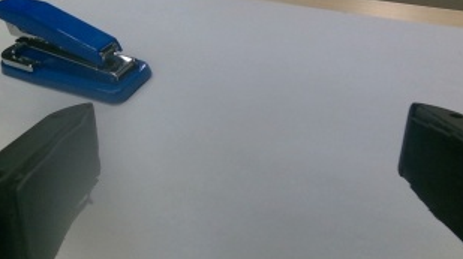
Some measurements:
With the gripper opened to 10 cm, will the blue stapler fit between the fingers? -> yes
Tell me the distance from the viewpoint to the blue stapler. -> 26.0 cm
